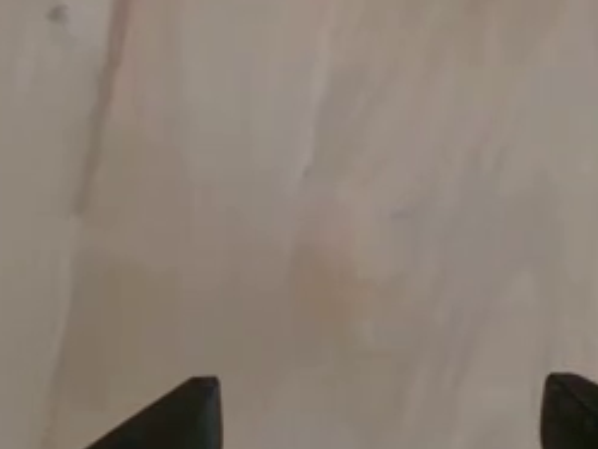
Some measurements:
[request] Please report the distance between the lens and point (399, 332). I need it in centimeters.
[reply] It's roughly 18.1 cm from the lens.
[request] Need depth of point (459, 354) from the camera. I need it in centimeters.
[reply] Depth: 18.3 cm.
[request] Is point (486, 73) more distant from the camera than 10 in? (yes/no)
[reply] no
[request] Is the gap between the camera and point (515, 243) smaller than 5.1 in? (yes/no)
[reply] no
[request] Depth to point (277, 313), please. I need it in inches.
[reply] Point (277, 313) sits about 6.9 in away.
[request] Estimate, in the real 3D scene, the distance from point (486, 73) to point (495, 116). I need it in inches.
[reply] Looks like 0.4 in.
